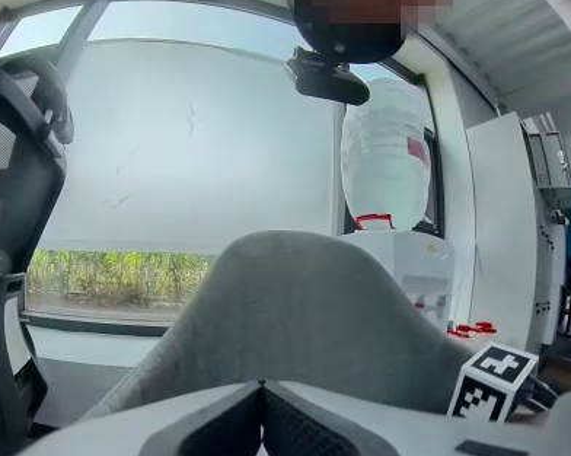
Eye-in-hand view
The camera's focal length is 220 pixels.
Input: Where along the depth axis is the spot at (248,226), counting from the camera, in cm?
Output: 106.3
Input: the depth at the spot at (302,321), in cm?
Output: 27.1
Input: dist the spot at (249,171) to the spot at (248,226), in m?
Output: 0.283
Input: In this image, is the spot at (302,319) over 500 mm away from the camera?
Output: no
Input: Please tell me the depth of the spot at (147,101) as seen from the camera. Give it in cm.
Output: 94.9
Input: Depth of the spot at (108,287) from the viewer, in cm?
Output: 79.3
